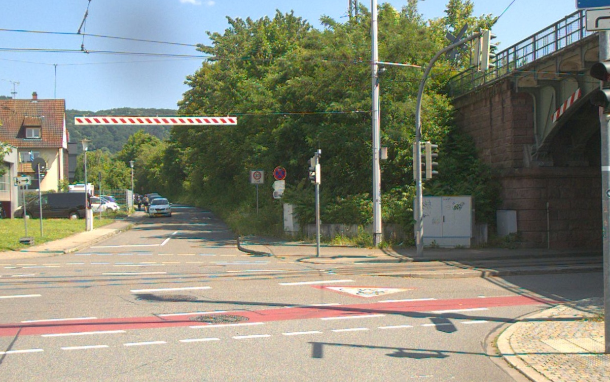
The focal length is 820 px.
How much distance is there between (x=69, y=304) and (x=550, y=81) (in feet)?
63.0

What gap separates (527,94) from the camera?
2948 cm

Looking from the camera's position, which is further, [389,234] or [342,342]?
[389,234]

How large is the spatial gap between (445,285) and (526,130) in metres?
14.7

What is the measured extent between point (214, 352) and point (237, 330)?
162 cm

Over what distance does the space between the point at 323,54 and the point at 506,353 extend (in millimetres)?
22704

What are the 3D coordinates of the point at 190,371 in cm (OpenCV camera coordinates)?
(-112, 168, 796)

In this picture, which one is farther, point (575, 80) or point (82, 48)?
point (575, 80)

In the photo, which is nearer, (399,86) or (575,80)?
(575,80)

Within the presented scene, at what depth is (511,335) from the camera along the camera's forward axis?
1053cm

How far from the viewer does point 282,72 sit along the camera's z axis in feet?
125

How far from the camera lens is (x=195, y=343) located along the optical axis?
31.8ft

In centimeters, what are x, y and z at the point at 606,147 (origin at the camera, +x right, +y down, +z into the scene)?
(1098, -152, 3013)

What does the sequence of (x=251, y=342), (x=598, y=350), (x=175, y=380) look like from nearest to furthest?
(x=175, y=380), (x=598, y=350), (x=251, y=342)

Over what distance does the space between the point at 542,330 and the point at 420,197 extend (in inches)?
610

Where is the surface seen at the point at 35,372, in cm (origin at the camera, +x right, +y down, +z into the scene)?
(-258, 165, 776)

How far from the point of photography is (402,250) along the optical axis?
1109 inches

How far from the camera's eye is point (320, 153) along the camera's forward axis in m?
33.7

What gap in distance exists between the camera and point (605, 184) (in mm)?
29951

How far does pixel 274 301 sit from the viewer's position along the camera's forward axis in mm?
13489

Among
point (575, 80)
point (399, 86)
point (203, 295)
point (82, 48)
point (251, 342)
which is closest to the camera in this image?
point (251, 342)

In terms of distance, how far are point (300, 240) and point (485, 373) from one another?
23.8m

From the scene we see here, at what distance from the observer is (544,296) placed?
49.3 feet
